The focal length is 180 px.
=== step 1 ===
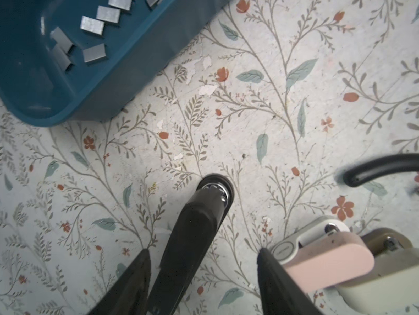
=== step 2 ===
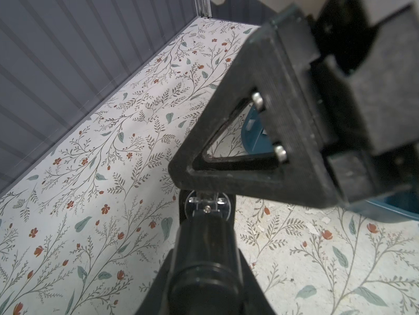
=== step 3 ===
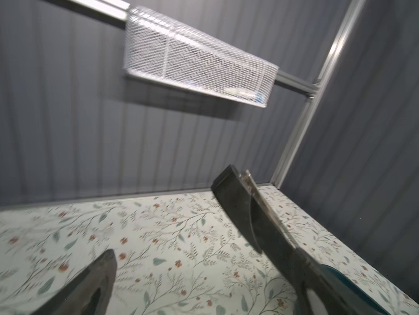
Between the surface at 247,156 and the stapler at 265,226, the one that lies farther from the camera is the surface at 247,156.
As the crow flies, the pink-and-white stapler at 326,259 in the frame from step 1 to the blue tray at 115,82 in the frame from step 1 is 7.7 inches.
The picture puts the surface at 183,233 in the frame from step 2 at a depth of 2.9 inches.
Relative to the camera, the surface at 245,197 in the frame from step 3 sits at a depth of 5.1 inches.
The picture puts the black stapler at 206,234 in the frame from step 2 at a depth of 2.7 inches.
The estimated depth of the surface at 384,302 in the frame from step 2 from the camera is 8.1 inches.
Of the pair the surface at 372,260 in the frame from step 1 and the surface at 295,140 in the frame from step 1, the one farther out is the surface at 295,140 in the frame from step 1.
